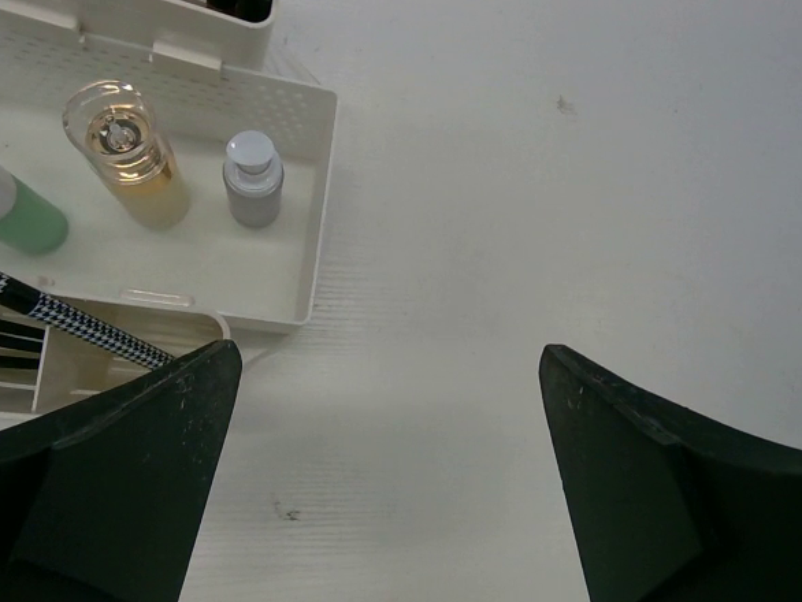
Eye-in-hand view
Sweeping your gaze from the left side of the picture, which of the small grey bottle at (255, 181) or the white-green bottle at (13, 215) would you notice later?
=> The small grey bottle.
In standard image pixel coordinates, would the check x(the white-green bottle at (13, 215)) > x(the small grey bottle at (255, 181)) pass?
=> No.
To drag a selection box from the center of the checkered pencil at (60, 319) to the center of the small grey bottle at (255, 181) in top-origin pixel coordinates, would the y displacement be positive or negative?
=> Negative.
